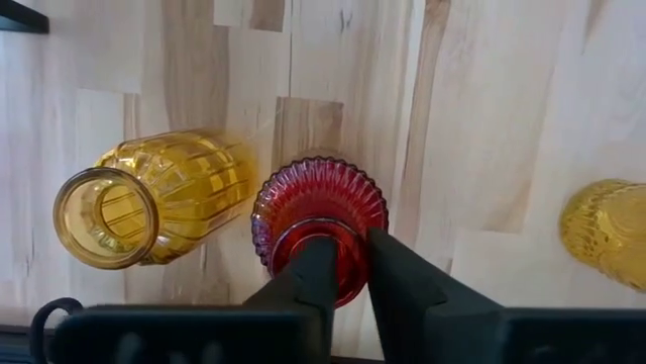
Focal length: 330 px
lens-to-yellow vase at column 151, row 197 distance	12cm
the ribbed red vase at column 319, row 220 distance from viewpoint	10cm
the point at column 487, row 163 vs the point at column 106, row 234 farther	the point at column 487, row 163
